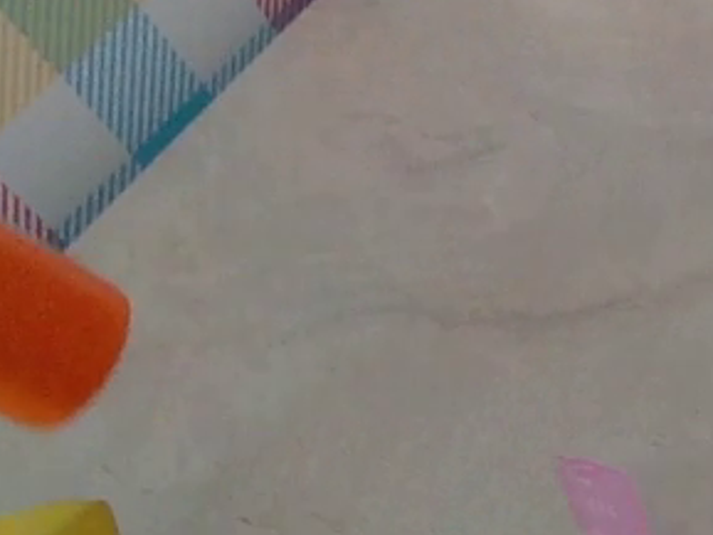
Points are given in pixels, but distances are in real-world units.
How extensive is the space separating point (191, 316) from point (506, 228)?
0.673ft

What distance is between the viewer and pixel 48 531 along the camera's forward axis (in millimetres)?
89

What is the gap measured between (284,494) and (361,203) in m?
0.190

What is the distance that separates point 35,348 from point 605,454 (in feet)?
0.710

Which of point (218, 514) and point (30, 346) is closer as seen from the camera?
point (30, 346)

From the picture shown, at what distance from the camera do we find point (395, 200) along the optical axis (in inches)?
21.91

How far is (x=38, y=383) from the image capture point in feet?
0.808

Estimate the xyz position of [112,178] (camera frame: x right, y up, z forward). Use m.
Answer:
(-0.198, 0.075, 0.833)

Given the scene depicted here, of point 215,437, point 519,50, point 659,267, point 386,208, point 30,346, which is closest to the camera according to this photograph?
point 30,346

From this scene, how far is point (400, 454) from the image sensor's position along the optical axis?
42.6cm

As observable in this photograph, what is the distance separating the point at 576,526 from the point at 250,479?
171 mm

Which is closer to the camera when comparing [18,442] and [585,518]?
[585,518]

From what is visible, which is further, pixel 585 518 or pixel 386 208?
pixel 386 208

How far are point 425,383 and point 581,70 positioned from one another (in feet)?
0.714

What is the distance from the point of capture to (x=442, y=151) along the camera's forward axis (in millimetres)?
565

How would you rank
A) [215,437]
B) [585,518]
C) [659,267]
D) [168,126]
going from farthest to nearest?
[168,126]
[215,437]
[659,267]
[585,518]

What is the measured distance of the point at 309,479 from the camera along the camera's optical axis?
448 millimetres

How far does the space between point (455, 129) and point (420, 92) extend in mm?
63

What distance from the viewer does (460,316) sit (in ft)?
1.519

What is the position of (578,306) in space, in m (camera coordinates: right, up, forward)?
(0.099, -0.017, 0.425)

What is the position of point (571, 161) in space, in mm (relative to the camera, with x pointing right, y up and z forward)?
(112, 55, 496)

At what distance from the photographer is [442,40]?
0.659m

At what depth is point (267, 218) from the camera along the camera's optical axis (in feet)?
2.034
